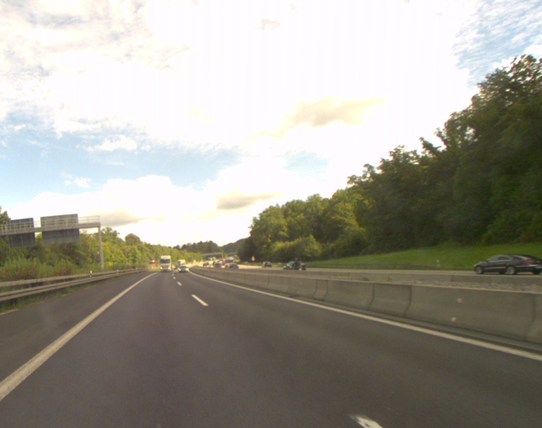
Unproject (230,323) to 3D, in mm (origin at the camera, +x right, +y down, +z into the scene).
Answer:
(-1177, 2979, 11323)

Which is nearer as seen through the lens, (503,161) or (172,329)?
(172,329)

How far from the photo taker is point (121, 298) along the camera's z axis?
20.2m

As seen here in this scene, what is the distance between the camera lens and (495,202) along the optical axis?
223 ft

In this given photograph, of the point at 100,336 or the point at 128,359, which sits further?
the point at 100,336

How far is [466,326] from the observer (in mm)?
10106

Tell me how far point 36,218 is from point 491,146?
224 ft

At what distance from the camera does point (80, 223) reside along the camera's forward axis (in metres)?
54.0

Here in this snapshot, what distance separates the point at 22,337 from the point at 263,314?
7327 mm

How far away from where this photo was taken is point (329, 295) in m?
17.1

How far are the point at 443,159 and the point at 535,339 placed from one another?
8502 centimetres

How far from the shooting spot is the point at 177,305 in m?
16.5

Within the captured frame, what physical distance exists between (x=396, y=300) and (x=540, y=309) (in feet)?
14.1

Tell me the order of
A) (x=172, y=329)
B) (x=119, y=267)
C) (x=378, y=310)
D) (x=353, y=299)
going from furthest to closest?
(x=119, y=267) > (x=353, y=299) > (x=378, y=310) > (x=172, y=329)

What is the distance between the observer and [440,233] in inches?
3388

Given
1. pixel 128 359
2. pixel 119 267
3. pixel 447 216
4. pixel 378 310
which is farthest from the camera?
pixel 447 216

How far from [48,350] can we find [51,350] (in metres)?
0.09

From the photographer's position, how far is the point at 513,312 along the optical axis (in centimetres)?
923

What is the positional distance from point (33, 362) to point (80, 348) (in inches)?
48.8

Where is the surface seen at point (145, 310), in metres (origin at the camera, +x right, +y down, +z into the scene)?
(-4.63, 3.49, 14.50)

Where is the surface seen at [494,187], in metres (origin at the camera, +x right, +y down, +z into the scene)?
(28.31, -2.83, 69.86)

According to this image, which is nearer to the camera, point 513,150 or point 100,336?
point 100,336

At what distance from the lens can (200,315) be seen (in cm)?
1322
